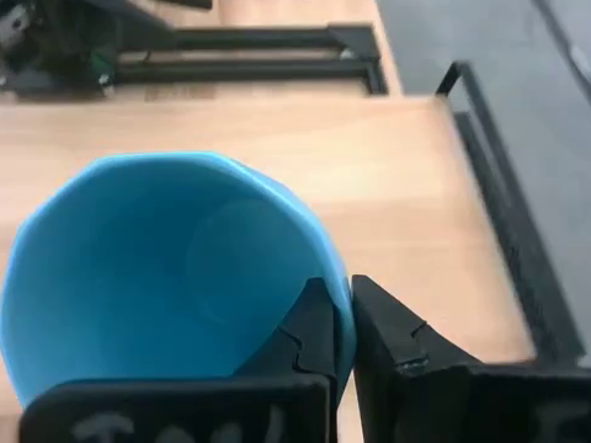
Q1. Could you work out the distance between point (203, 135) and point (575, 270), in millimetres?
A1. 1589 mm

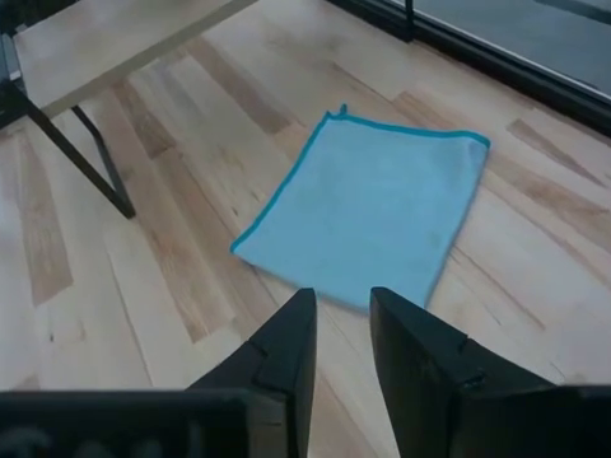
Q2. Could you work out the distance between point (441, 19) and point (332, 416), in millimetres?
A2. 470 mm

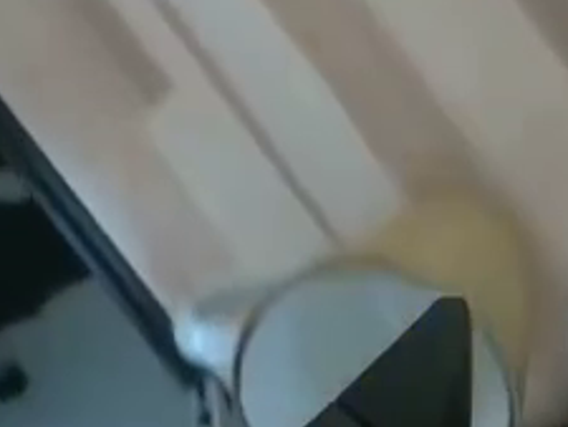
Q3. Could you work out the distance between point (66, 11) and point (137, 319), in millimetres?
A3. 155 mm

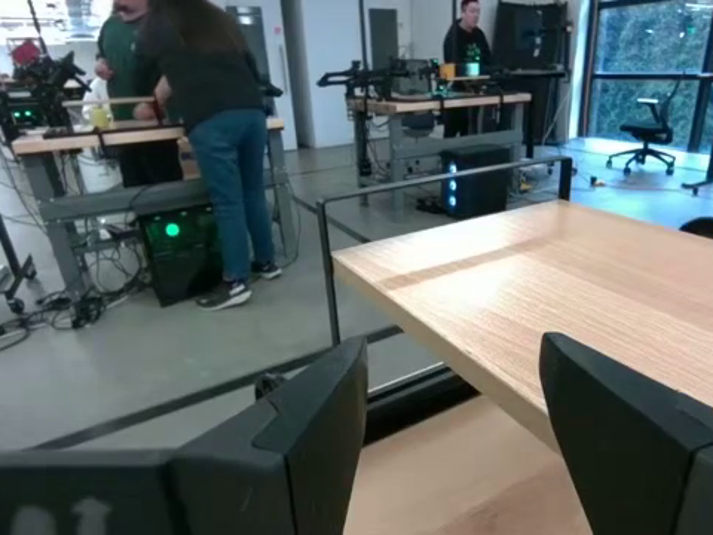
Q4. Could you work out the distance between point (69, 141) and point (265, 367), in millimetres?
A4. 1345 mm

